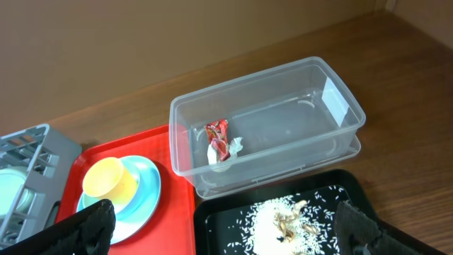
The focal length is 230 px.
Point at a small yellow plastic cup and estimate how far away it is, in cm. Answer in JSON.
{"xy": [109, 183], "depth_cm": 39.7}
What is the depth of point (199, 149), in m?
0.502
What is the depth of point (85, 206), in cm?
43.6
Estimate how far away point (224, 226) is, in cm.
39.3
